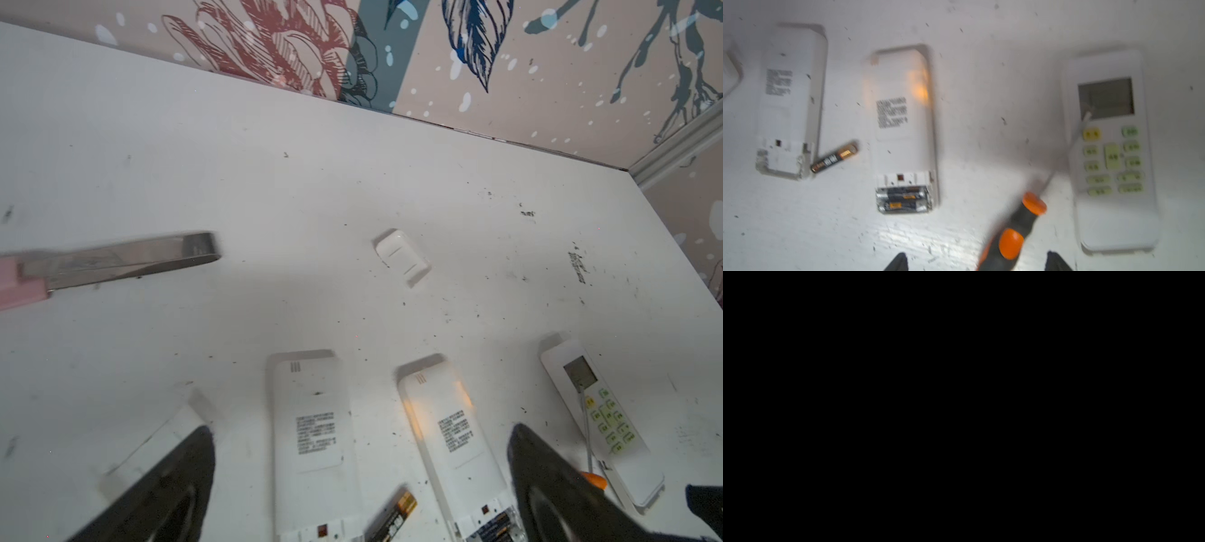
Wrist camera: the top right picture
- Work out how far the loose battery @ (834,157) is from the camera's viewpoint. Reply in plain English.
- The camera is 184 mm from the loose battery @ (834,157).
- Work out how far the orange-and-black screwdriver @ (1007,244) is from the camera's viewpoint. Reply in plain English.
- The camera is 154 mm from the orange-and-black screwdriver @ (1007,244).
- is it lined up with the orange-and-black screwdriver @ (1007,244) within 30 mm or not
- No
- What's the sideways correction so the jaws line up with the loose battery @ (834,157)? Reply in plain English.
- I'd say 124 mm to the left.
